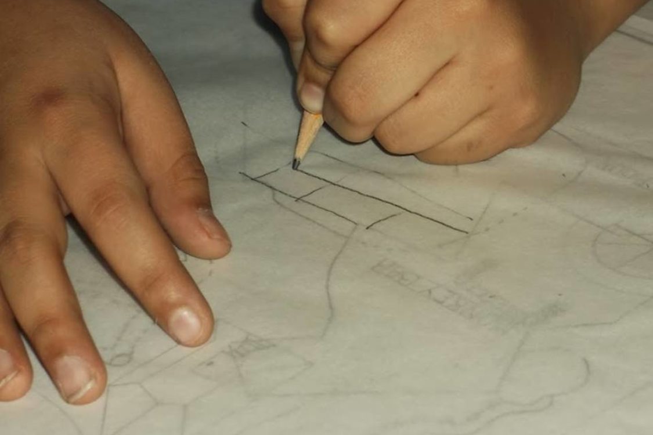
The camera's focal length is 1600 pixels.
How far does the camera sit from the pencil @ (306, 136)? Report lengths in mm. Measured from the camera, the pencil @ (306, 136) is 575 mm away.
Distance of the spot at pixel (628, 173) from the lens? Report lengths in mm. The distance between the camera and the spot at pixel (628, 173) comes out to 563 mm.
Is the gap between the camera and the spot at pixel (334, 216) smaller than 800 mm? Yes
